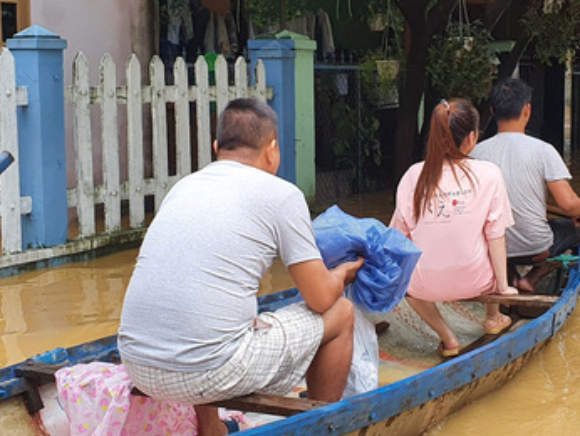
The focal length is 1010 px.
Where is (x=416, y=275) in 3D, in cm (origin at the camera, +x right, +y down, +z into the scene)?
(63, 29, 499)

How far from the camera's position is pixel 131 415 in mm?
3765

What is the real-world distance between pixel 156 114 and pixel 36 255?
58.5 inches

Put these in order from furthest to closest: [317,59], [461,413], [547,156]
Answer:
1. [317,59]
2. [547,156]
3. [461,413]

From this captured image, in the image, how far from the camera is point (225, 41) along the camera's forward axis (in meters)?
11.2

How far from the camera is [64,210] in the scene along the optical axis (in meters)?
7.55

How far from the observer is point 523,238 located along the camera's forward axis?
6.18 metres

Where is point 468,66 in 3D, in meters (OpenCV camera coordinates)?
(2.22, -1.89, 12.31)

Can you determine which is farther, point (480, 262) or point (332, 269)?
point (480, 262)

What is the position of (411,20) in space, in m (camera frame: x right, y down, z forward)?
(1.25, -2.03, 10.22)

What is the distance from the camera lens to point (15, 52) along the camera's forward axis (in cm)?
726

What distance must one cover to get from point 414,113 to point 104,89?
3955 mm

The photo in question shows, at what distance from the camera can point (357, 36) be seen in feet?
45.4

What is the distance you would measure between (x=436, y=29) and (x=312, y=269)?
23.4ft

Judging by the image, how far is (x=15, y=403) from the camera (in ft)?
13.4

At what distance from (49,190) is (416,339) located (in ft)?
10.5

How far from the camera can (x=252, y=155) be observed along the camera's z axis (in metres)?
3.64

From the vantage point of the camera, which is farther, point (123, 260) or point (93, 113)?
point (93, 113)

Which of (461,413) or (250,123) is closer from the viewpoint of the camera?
(250,123)

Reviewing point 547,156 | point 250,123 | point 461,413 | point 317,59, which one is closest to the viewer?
point 250,123

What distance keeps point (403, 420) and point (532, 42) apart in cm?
1247

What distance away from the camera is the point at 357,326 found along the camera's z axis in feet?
13.7

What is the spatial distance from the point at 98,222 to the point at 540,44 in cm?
800
